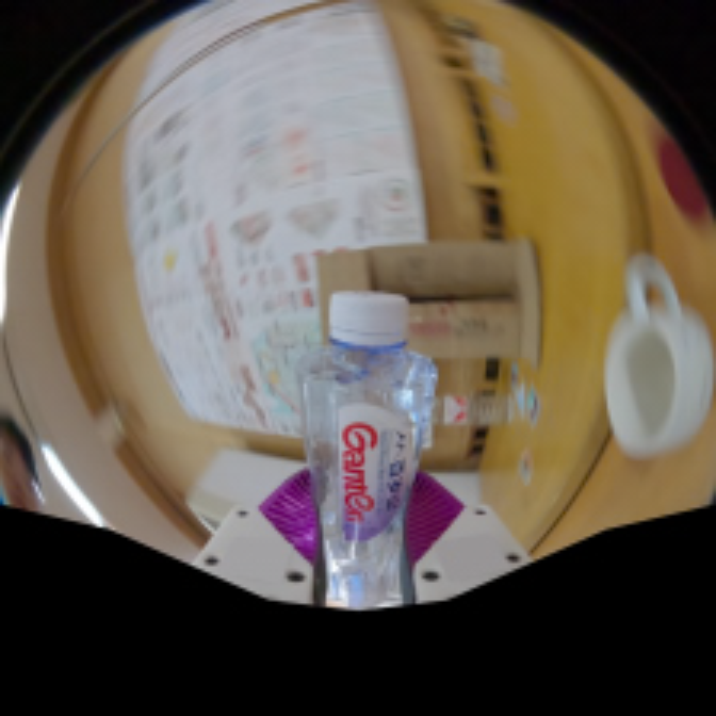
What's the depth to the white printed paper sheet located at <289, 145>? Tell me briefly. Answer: 563 millimeters.
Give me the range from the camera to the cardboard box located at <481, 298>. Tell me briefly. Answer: Looks like 506 millimeters.
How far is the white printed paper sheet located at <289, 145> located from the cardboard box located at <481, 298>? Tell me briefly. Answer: Straight line: 618 millimeters.
